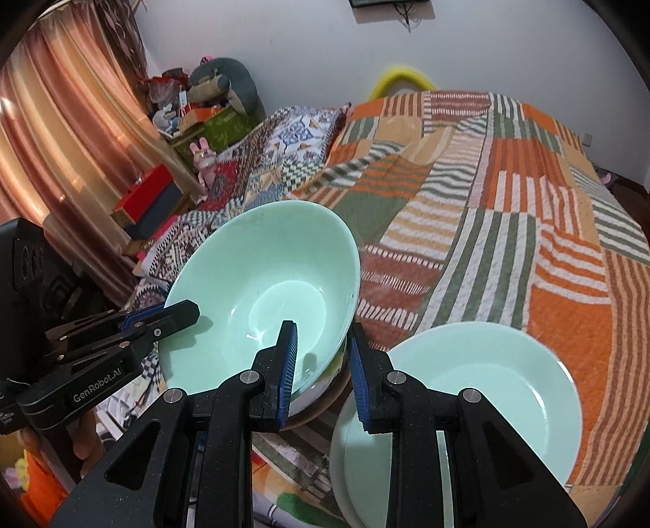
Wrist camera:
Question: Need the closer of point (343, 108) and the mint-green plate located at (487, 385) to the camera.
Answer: mint-green plate located at (487, 385)

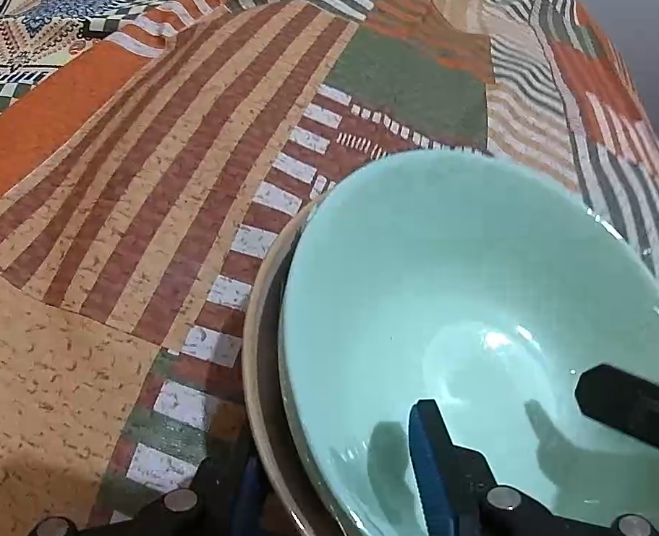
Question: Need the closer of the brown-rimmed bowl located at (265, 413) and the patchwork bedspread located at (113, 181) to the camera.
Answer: brown-rimmed bowl

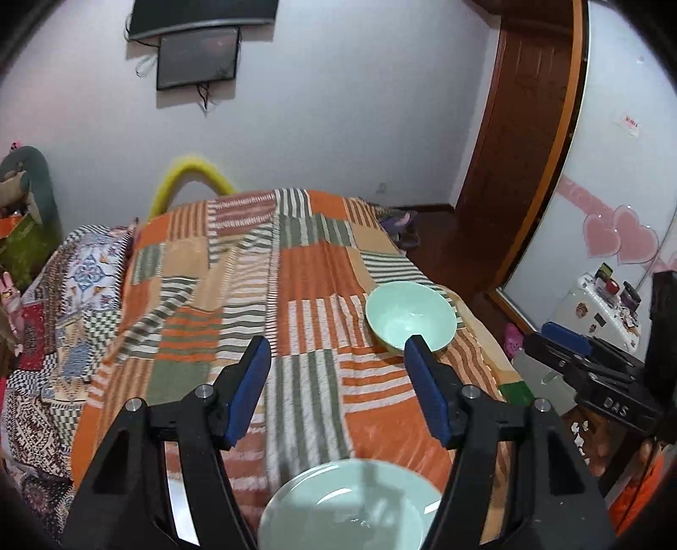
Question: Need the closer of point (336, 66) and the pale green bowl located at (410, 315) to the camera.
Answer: pale green bowl located at (410, 315)

